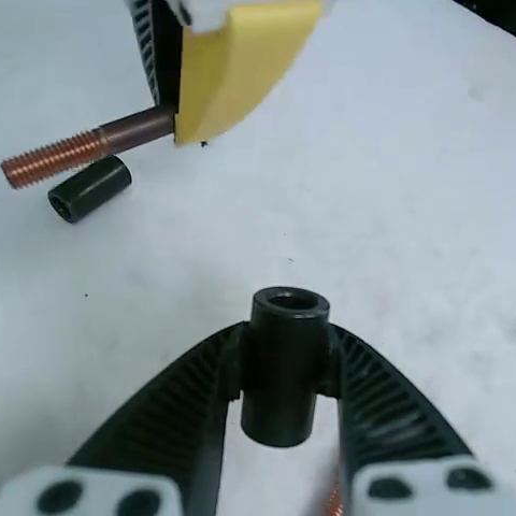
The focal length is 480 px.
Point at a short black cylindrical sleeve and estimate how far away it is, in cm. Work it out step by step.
Pixel: (286, 367)
Edges: (275, 446), (293, 287)
Size in the image = √((293 − 275)² + (446 − 287)²) = 160 px
Real size ≈ 4.2 cm
Distance from the camera = focal length × real size ÷ size in the image = 480 × 4.2 ÷ 160 = 12.6 cm
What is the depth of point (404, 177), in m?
0.289
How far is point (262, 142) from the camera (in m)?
0.283
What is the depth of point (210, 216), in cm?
24.7
